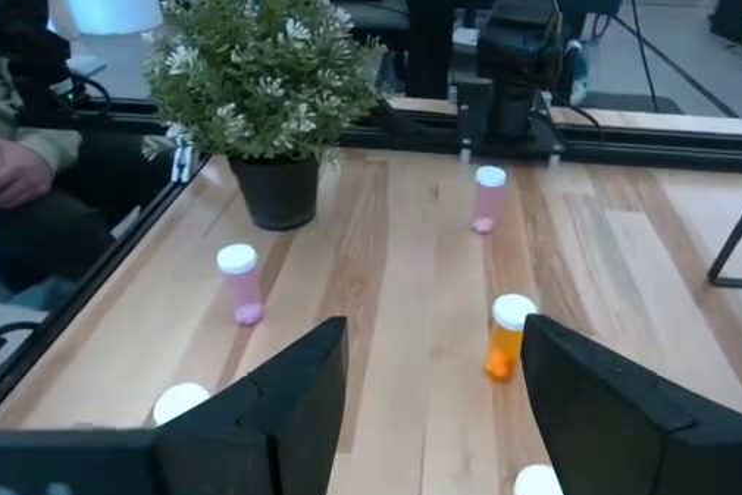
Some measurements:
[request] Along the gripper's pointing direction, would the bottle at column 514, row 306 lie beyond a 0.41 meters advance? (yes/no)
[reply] No.
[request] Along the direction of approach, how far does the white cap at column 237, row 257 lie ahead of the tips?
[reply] 21.6 centimeters in the pointing direction.
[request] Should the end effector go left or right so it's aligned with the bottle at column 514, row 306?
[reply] Should be right.
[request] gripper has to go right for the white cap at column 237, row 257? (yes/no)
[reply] No.
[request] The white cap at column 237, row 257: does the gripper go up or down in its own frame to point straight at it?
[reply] It's down.
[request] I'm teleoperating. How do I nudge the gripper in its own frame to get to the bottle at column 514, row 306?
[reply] Shift 6.5 centimeters to the right, 8.0 centimeters down and 17.5 centimeters forward.
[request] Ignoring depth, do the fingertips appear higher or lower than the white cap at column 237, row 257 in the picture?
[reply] The fingertips are lower in the picture.
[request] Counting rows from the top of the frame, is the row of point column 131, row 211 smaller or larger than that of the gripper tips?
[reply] The row number is smaller for point column 131, row 211.
